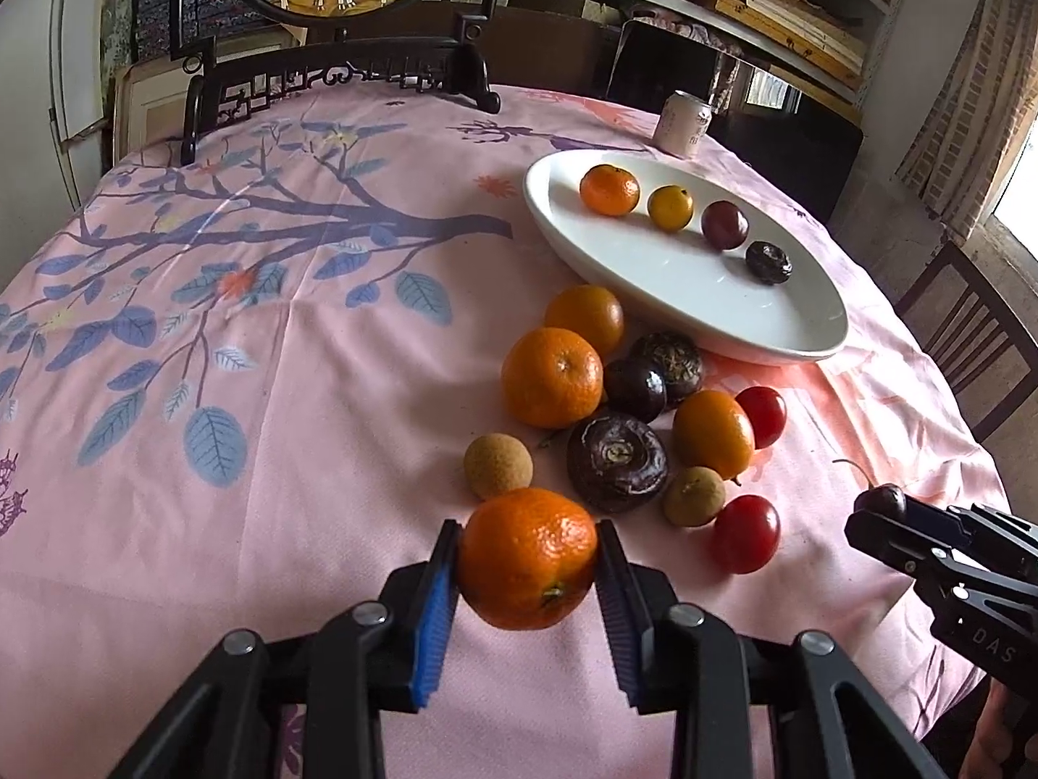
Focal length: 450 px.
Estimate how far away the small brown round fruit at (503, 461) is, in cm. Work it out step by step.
Physical size ≈ 2.3 cm
Opposite edges: (465, 474), (529, 453)
Size in pixels = √((529 − 465)² + (474 − 453)²) = 67 px
Distance = focal length × physical size / size in pixels = 450 × 2.3 / 67 = 15.4 cm
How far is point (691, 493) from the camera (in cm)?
16.0
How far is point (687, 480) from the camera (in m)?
0.163
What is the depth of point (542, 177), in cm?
28.1
